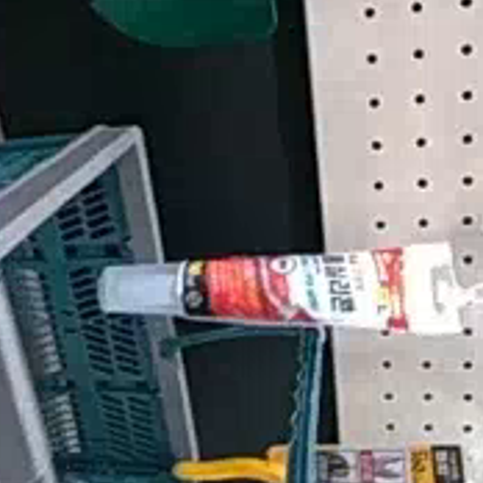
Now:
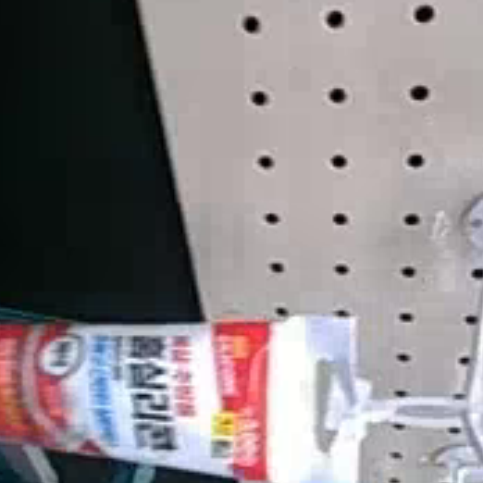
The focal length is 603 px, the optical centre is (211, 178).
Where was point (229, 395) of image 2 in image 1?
[383, 280]
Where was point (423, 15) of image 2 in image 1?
[467, 96]
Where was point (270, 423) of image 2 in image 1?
[408, 296]
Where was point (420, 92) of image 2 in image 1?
[468, 140]
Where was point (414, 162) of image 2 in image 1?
[467, 181]
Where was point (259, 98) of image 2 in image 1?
[375, 146]
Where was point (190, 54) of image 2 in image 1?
[338, 119]
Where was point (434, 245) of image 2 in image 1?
[482, 238]
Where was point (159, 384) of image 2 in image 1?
[343, 275]
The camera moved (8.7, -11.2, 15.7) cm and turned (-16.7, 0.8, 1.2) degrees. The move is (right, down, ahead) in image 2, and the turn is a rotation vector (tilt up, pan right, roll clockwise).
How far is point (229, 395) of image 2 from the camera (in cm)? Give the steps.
Same point in image 1: (383, 280)
Lens distortion: small
Corrected for the turn = (383, 280) rotated by (16.7, -0.8, -1.2) degrees = (373, 99)
Parallax in y = 99 - 395 = -296 px
Pixels from centre = 99 - 178 = -79 px
Depth = (focal length × move down - pixels from centre × move ahead) / parallax = (603 × (-11.2) - (-79) × 15.7) / (-296) = (-6753.6 - (-1240.3)) / (-296) = -5513.3 / (-296) = 18.6 cm
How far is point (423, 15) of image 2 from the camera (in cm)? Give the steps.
Same point in image 1: (467, 96)
Lens distortion: small
Corrected for the turn = (467, 96) rotated by (16.7, -0.8, -1.2) degrees = (476, -101)
Parallax in y = -101 - 15 = -116 px
Pixels from centre = -101 - 178 = -279 px
Depth = (focal length × move down - pixels from centre × move ahead) / parallax = (603 × (-11.2) - (-279) × 15.7) / (-116) = (-6753.6 - (-4380.3)) / (-116) = -2373.3 / (-116) = 20.5 cm
